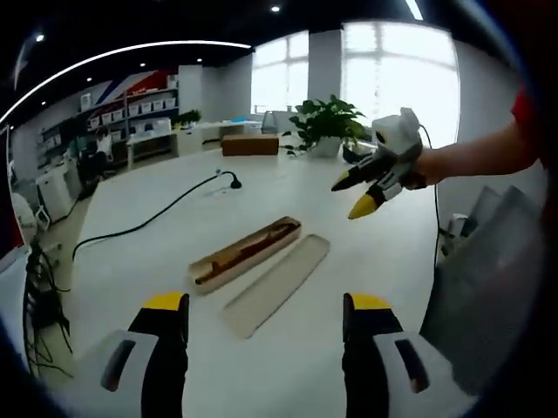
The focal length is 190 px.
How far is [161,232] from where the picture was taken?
36.6 centimetres

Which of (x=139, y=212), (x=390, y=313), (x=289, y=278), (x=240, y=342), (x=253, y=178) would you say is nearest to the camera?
(x=390, y=313)

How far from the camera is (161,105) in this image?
12.851 feet

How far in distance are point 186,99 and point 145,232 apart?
5715 millimetres

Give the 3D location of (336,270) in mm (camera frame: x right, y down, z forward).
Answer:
(112, 104, 299)

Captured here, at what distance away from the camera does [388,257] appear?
1.055ft

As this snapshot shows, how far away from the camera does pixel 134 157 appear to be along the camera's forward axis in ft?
12.225

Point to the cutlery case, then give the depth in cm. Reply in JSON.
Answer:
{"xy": [247, 254], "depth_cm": 30.9}

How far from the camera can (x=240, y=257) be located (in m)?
0.304

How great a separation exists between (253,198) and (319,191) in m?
0.218

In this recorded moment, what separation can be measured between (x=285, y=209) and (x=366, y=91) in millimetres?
2687

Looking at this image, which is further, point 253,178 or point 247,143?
point 247,143

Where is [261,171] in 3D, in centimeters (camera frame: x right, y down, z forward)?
(-4.0, -15.4, 70.9)

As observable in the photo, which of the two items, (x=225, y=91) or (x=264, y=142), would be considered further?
(x=225, y=91)

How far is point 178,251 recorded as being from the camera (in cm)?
32.2

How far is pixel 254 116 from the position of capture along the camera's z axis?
13.846ft

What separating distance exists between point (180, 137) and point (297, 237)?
2904 mm

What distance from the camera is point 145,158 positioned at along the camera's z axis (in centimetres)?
386.2

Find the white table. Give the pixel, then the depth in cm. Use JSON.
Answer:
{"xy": [156, 261], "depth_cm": 29.0}
